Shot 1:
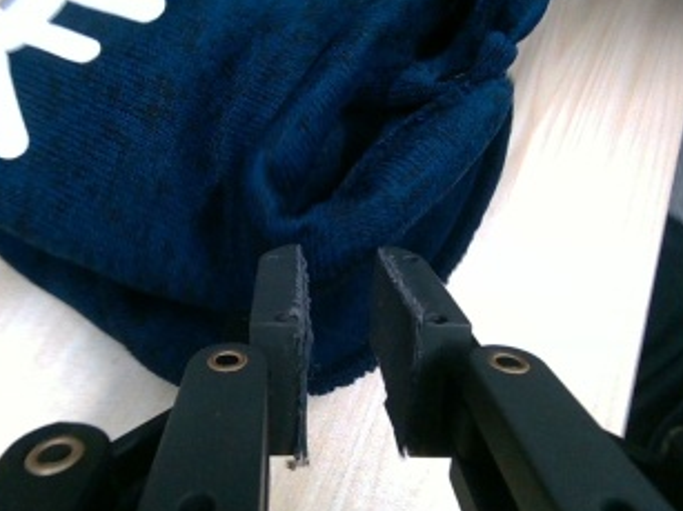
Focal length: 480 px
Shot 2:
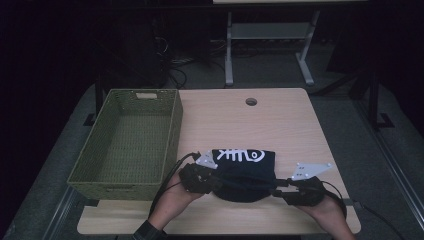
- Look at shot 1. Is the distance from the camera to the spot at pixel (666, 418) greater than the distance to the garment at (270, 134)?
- yes
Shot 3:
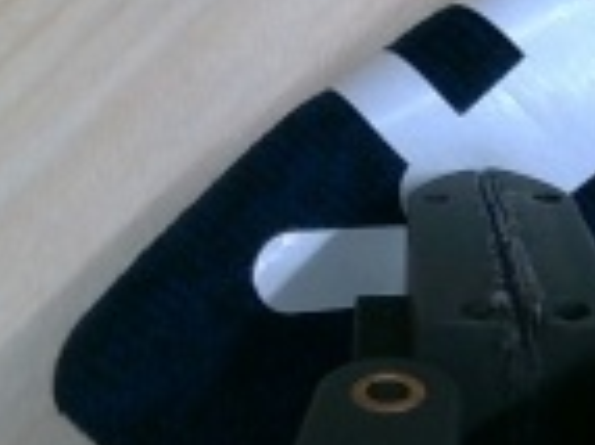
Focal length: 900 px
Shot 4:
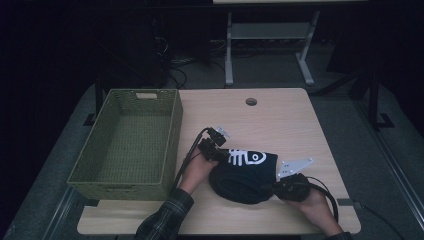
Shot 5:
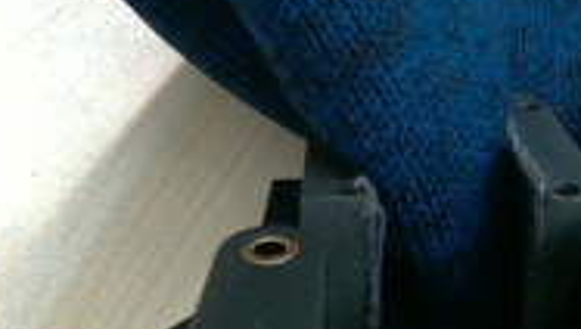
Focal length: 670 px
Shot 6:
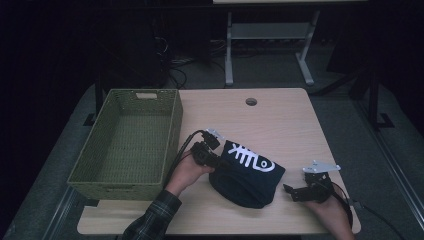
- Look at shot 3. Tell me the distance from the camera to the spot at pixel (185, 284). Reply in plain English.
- Its depth is about 0.108 meters.
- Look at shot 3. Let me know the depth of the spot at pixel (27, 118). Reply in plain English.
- About 0.141 meters.
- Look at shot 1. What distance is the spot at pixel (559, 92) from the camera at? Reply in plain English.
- I'd say 0.236 meters.
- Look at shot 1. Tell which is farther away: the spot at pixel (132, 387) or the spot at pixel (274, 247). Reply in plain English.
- It would be the spot at pixel (132, 387).
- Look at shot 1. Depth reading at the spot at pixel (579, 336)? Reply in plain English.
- It's about 0.192 meters away.
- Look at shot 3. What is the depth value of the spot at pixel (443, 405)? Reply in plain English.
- Looks like 0.070 meters.
